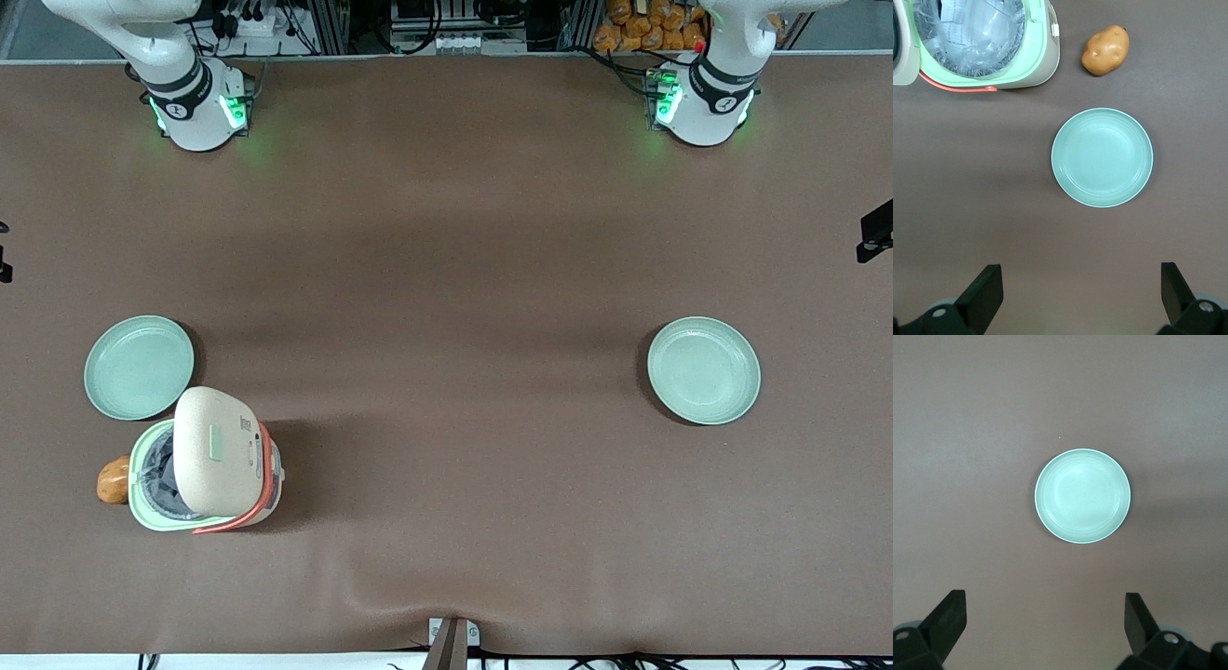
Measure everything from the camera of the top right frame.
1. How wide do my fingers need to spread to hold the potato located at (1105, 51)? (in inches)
approx. 3.6 in
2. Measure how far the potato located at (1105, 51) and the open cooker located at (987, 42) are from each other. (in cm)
approx. 19.0 cm
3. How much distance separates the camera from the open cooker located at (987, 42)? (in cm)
approx. 34.7 cm
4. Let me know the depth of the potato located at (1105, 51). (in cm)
approx. 45.1 cm
